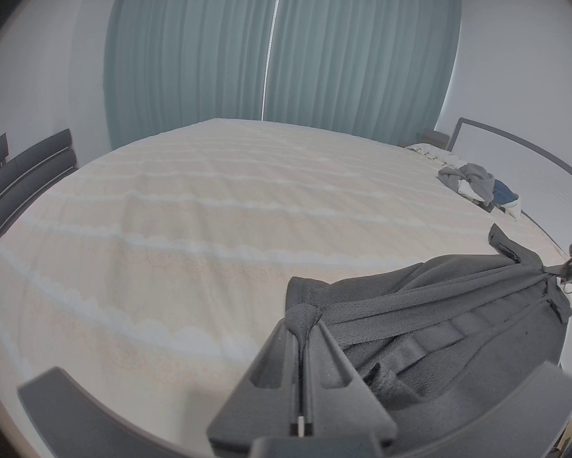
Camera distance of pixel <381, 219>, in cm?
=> 21.6 cm
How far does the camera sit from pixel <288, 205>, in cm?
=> 21.6 cm
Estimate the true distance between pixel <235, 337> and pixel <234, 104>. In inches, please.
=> 62.8 in
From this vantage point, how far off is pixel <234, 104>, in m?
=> 1.220 m
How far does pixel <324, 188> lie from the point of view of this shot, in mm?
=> 269 mm
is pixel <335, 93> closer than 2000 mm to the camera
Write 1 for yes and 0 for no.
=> 1
